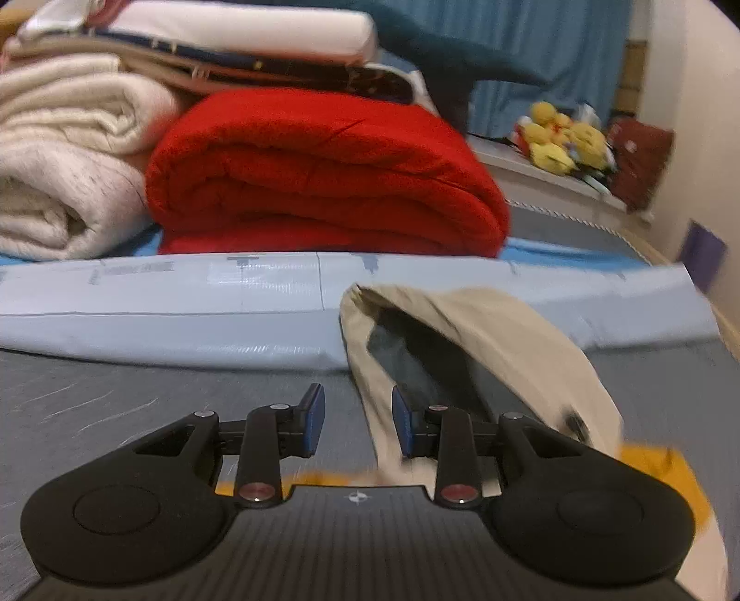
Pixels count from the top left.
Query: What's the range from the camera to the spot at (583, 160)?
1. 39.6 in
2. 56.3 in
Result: 1
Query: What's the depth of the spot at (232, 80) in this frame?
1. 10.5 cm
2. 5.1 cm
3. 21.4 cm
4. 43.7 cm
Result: 4
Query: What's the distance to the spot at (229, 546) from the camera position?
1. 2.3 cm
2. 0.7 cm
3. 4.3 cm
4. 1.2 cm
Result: 3
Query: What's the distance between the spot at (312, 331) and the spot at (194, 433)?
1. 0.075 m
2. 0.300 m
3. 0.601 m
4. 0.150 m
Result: 2
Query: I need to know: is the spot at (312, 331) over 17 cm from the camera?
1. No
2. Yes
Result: 2
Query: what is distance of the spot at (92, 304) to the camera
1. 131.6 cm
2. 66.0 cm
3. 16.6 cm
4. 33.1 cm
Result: 4
